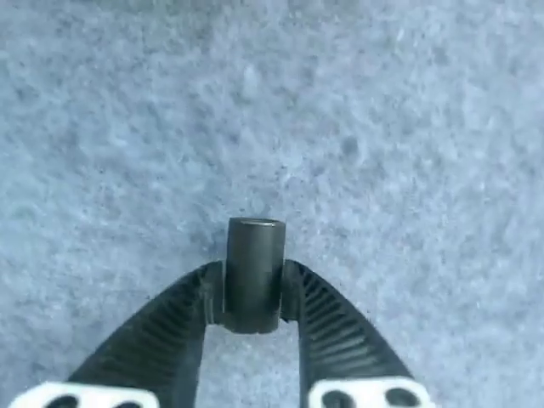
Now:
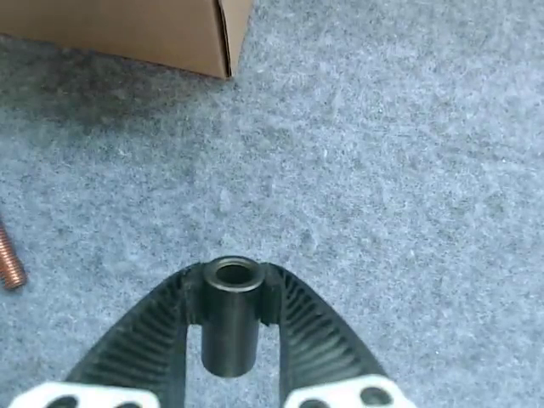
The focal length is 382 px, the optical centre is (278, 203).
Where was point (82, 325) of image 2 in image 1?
[54, 219]
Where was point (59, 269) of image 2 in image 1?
[25, 145]
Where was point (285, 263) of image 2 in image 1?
[318, 177]
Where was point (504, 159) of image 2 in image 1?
out of view
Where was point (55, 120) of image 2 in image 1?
out of view
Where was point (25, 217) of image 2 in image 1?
out of view
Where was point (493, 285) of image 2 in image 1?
out of view
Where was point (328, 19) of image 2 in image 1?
out of view
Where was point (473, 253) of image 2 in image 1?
out of view
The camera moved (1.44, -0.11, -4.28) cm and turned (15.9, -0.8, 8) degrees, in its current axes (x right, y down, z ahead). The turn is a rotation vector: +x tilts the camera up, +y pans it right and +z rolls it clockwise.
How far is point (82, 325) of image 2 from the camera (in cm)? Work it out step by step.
Match in image 1: (54, 219)
Lens distortion: small
Without the rotation = (54, 219) rotated by (-15.9, 0.8, -8) degrees = (59, 362)
Shift in y = 362 - 325 = 37 px
Pixels from centre = 362 - 203 = 159 px
Depth = (focal length * move down - pixels from centre * move ahead) / shift = (382 * (-0.11) - 159 * (-4.28)) / 37 = (-42.02 - (-680.52)) / 37 = 638.5 / 37 = 17.3 cm
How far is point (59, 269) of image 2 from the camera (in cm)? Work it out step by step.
Match in image 1: (25, 145)
Lens distortion: small
Without the rotation = (25, 145) rotated by (-15.9, 0.8, -8) degrees = (32, 287)
Shift in x = 32 - 59 = -27 px
Pixels from centre = 32 - 278 = -246 px
Depth = (focal length * move right - pixels from centre * move ahead) / shift = (382 * 1.44 - (-246) * (-4.28)) / (-27) = (550.08 - 1052.88) / (-27) = -502.8 / (-27) = 18.6 cm
